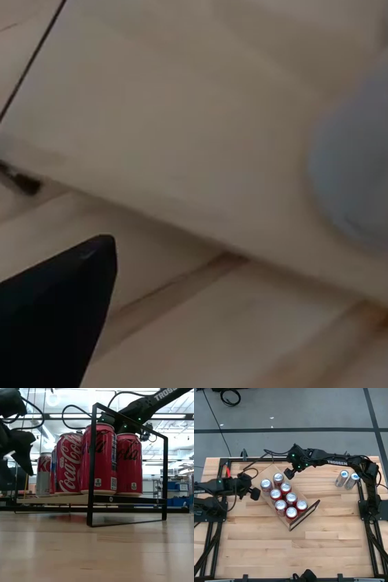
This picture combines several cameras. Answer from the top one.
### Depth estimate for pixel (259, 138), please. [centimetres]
Roughly 17.7 cm

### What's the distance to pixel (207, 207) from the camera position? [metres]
Roughly 0.168 m

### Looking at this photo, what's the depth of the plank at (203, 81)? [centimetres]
Roughly 17.9 cm

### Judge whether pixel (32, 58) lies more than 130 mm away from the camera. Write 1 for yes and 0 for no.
1

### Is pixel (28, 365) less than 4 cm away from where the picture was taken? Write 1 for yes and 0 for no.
0

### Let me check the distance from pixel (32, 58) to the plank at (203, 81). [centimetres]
Roughly 6.6 cm

